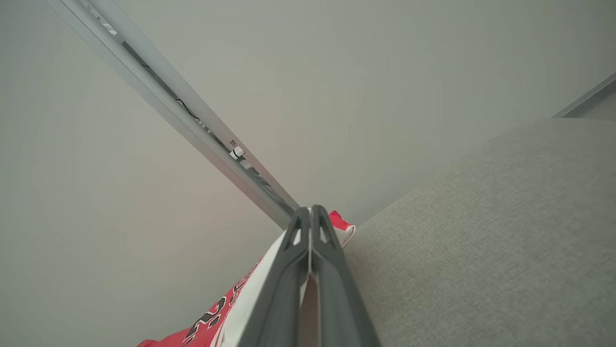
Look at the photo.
Give me the depth of the spot at pixel x=470, y=86. Measure in m. Round it. Reply in plain English.
Answer: That's 0.46 m.
For this image, determine the depth of the spot at pixel x=147, y=246. Measure in m. Round it. Reply in plain English.
Answer: Its depth is about 0.50 m.
How distant is the spot at pixel x=147, y=246 from the spot at pixel x=545, y=91 (m)? Round it. Reply in plain English.
Answer: Approximately 0.92 m.
Not the pixel distance, the real one: how far is the spot at pixel x=284, y=99 from the spot at pixel x=325, y=139 (m)? Round it. Reply in plain English.
Answer: Around 0.11 m.
Which is closer: the spot at pixel x=248, y=222, the spot at pixel x=284, y=99? Reply in plain English.
Answer: That's the spot at pixel x=284, y=99.
The spot at pixel x=325, y=139 closer than 0.24 m to the lens?
Answer: No.
